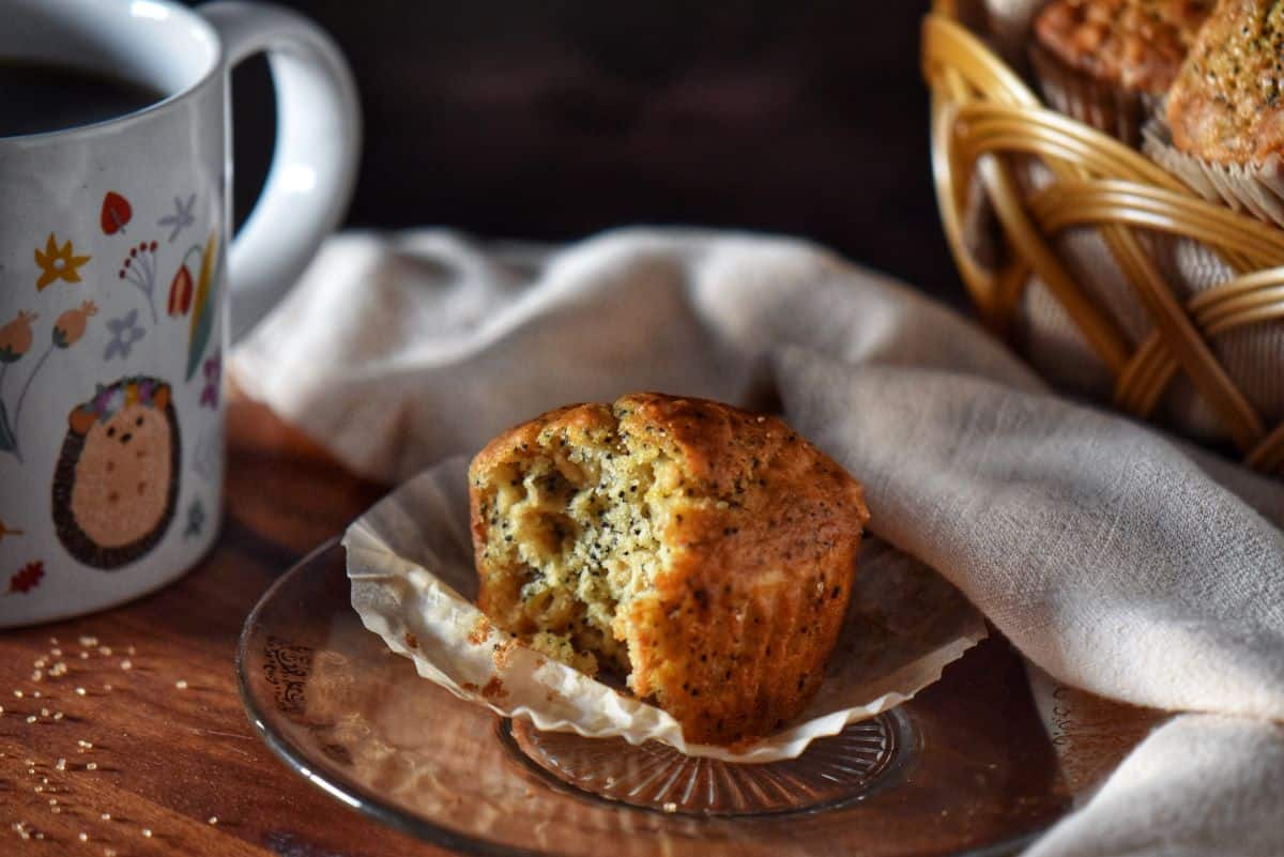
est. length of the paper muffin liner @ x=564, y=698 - 10.6 cm
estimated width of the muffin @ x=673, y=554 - 6.9 cm
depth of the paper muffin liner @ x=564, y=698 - 41.9 cm
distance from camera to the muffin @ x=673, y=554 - 40.9 cm
